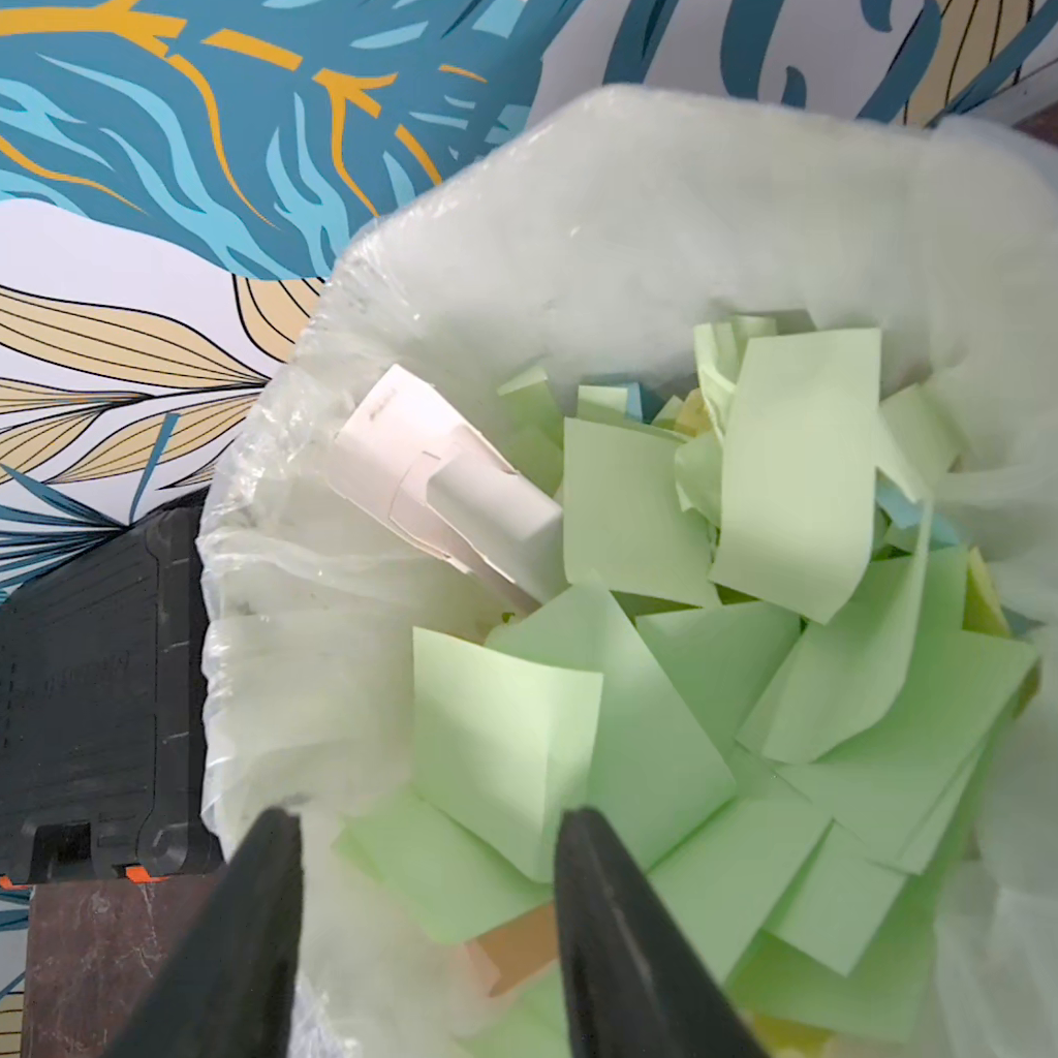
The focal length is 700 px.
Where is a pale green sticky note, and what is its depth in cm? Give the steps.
Position in the image: (506, 716)
Edge pixels: (470, 830), (514, 654)
Size in the image = sqrt((514 - 470)**2 + (830 - 654)**2) = 181 px
Real size ~ 5.0 cm
Distance from the camera = focal length * real size / size in the image = 700 * 5.0 / 181 = 19.3 cm
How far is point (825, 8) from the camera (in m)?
0.33
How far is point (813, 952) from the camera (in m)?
0.14
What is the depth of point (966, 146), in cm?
11.9
